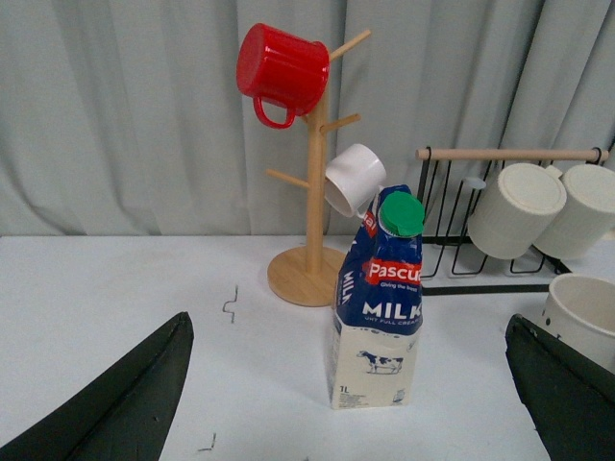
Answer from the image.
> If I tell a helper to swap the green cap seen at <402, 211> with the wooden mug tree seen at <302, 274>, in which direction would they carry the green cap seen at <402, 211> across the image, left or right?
Left.
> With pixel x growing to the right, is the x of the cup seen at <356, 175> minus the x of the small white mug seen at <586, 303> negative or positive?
Negative.
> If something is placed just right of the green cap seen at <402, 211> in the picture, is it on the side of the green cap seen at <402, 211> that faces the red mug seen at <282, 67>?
No.
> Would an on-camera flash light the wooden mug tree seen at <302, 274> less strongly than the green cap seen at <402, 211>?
Yes.
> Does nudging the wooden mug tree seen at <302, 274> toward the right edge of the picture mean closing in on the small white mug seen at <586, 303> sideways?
Yes.
